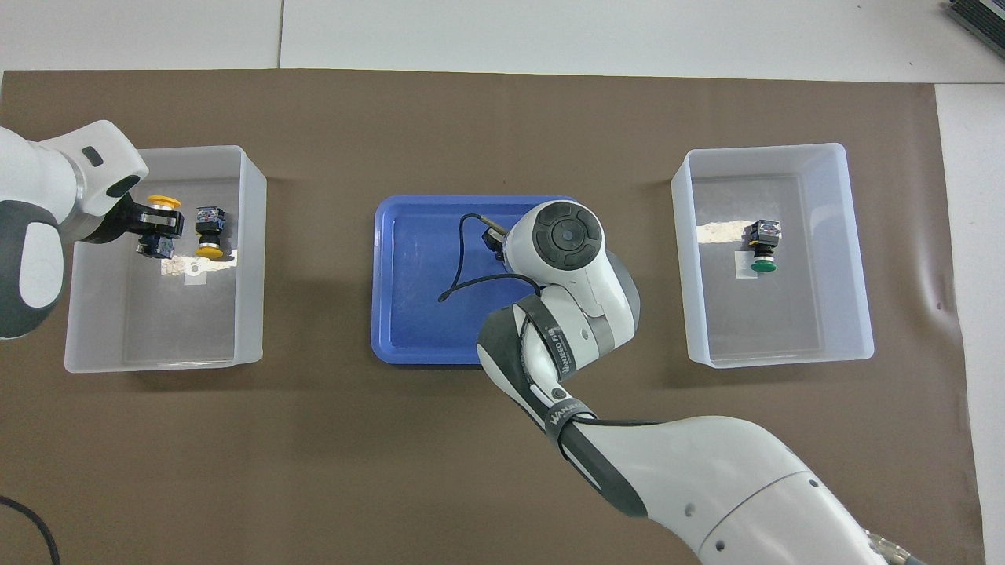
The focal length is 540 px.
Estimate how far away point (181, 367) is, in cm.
85.1
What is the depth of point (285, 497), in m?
0.827
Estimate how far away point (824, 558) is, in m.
0.352
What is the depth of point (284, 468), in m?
0.833
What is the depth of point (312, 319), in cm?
86.4
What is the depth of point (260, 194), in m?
0.863
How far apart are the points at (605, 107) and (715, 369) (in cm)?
47.5
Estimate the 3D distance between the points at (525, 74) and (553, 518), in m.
0.732
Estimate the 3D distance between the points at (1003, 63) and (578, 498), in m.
1.049
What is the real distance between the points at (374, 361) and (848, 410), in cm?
76.0
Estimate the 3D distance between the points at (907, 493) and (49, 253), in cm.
114.8
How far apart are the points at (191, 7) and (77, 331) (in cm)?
58.6
